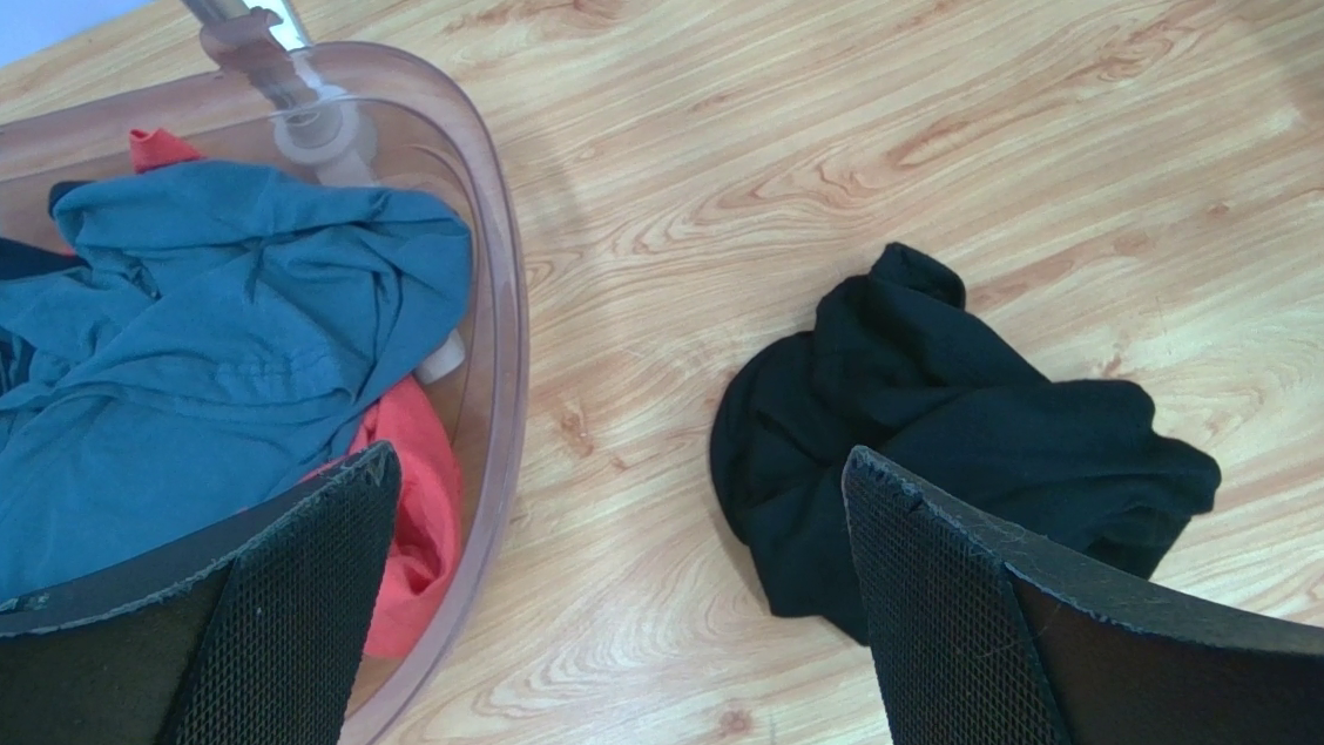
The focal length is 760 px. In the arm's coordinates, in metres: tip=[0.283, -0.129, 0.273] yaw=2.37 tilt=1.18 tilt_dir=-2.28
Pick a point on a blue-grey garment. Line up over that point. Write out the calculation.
Blue-grey garment: pixel (261, 298)
Where the gripper would land: (698, 552)
Gap right in the image ≈ -0.220 m
Gap up in the image ≈ 0.125 m
Image right, in the arm's axes = (cos(yaw), sin(yaw)) = (cos(2.37), sin(2.37)) = (-0.717, 0.697)
Image up, in the arm's axes = (-sin(yaw), cos(yaw)) = (-0.697, -0.717)
Move = gap right × image right + gap up × image up = -0.220 × (-0.717, 0.697) + 0.125 × (-0.697, -0.717) = (0.071, -0.243) m
New position = tip + move = (0.283, -0.129) + (0.071, -0.243) = (0.354, -0.372) m
Length of the move = √(0.071² + (-0.243)²) = 0.253 m
Lined up before the move (within 0.02 m)? 0.253 ≥ 0.02, so no
